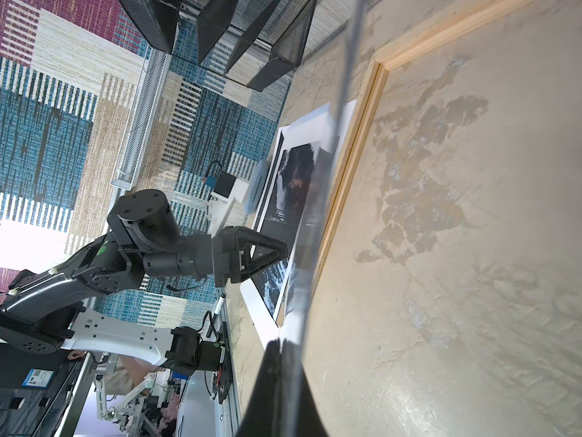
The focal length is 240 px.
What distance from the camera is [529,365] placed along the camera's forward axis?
5.45 inches

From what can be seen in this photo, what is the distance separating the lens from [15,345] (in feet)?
1.32

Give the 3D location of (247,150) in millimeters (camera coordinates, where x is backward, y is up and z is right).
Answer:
(-837, 220, -153)

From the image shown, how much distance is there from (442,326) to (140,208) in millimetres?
327

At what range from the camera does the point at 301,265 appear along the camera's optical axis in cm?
38.5

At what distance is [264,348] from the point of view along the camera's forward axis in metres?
0.42

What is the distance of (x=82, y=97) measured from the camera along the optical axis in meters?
0.65

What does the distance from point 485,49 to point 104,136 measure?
864 mm

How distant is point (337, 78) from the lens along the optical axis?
1.496 feet

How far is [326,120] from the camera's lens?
0.44m

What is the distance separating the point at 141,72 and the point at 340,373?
846mm

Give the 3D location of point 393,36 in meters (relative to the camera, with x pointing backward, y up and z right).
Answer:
(-0.331, 0.227, 0.136)

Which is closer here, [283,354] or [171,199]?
[283,354]

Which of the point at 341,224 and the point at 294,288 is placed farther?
the point at 294,288

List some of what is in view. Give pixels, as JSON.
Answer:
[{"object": "thin clear sheet", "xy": [334, 132]}]

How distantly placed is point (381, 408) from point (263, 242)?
0.22 m

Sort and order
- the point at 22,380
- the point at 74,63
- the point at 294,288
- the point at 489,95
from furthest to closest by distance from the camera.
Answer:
the point at 22,380, the point at 74,63, the point at 294,288, the point at 489,95

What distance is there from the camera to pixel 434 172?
0.720 ft
